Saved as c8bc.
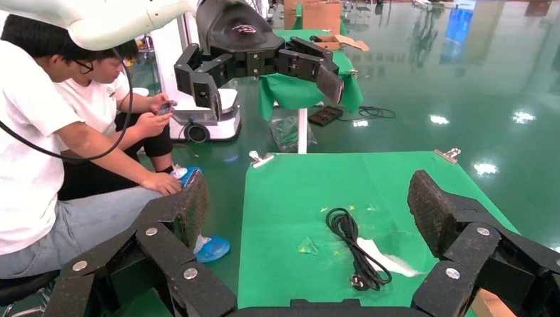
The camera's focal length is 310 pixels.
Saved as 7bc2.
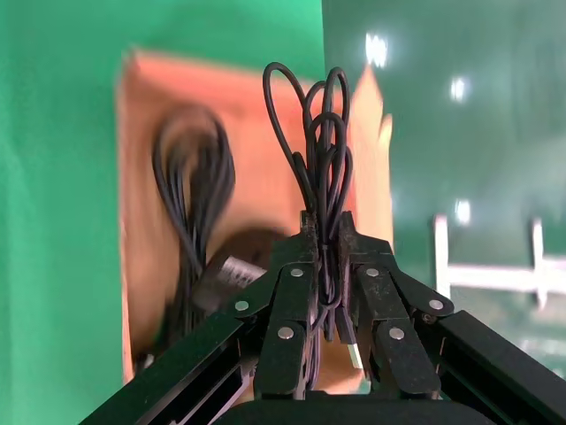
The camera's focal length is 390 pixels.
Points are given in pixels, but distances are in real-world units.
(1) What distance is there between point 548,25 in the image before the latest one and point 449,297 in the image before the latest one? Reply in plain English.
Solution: 6.15 m or so.
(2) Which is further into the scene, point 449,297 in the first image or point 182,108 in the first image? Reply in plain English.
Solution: I'd go with point 182,108 in the first image.
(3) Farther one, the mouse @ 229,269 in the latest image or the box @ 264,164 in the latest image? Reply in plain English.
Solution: The box, I'd say.
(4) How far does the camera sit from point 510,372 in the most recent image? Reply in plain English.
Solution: Its depth is about 0.08 m.
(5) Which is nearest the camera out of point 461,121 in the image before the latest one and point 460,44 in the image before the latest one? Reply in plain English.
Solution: Point 461,121 in the image before the latest one is closest.
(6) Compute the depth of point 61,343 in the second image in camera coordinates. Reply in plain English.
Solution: Maybe 0.25 m.
